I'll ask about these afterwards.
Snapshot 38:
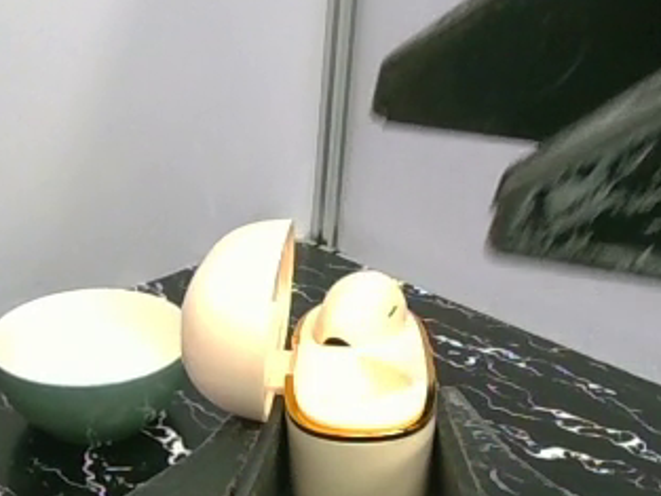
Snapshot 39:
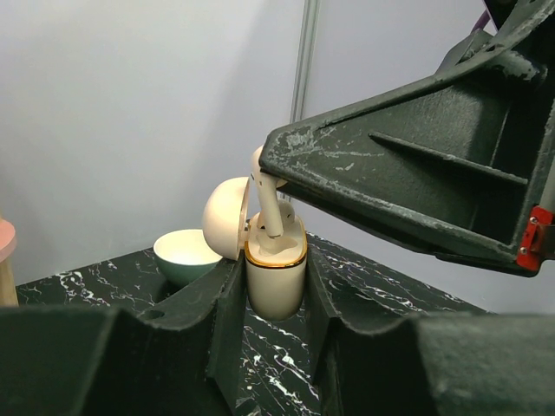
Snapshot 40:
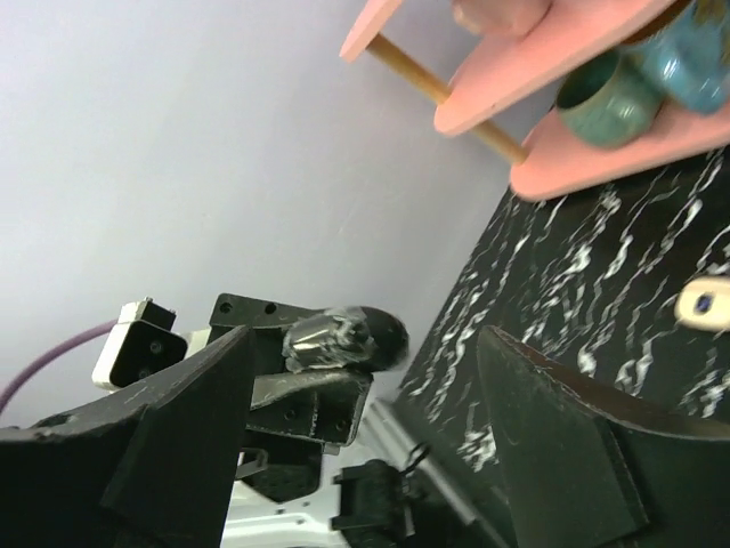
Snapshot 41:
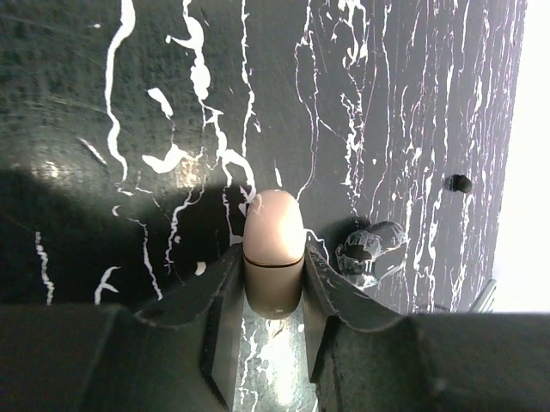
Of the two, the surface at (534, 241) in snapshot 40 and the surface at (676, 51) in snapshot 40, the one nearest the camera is the surface at (676, 51) in snapshot 40.
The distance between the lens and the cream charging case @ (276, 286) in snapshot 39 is 4.5 inches.
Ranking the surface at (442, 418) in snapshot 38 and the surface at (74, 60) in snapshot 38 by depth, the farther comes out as the surface at (74, 60) in snapshot 38.
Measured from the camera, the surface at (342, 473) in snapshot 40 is 19.5 inches away.
